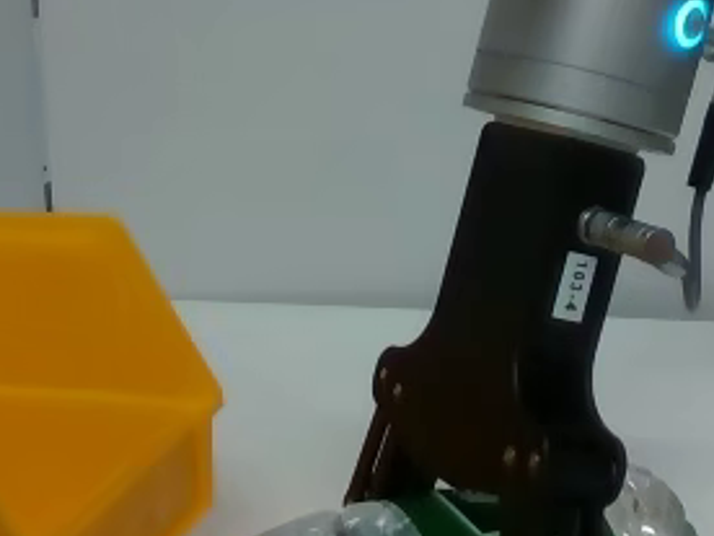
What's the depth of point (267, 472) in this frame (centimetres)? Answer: Roughly 61.7 cm from the viewpoint.
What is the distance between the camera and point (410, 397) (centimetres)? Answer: Point (410, 397) sits about 43.8 cm away.
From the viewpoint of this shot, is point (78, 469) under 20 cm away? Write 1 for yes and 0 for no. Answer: 0
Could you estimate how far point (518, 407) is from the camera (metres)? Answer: Roughly 0.411 m from the viewpoint.
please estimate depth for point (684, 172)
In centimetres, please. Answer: 80.1 cm.
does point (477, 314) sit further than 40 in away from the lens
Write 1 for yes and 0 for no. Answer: 0
